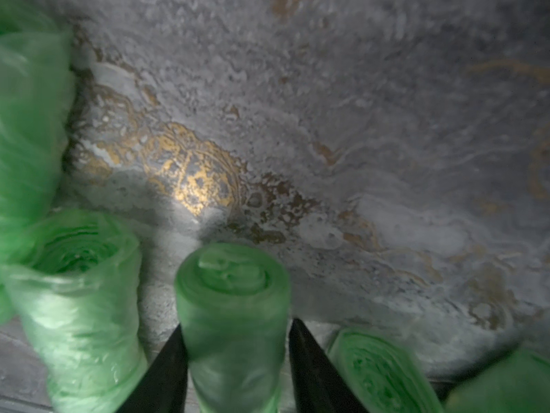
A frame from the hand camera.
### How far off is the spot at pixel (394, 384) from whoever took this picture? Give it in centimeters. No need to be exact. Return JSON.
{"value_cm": 10}

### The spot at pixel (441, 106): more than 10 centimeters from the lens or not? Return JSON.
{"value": false}

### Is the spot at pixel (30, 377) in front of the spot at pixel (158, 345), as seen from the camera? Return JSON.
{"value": false}

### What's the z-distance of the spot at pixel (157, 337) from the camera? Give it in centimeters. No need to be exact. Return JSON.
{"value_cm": 12}

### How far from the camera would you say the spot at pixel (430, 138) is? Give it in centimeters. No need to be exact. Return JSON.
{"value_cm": 7}

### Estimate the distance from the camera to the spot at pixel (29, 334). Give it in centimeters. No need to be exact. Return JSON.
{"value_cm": 7}

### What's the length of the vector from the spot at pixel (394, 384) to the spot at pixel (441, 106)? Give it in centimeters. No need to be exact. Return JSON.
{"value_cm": 9}

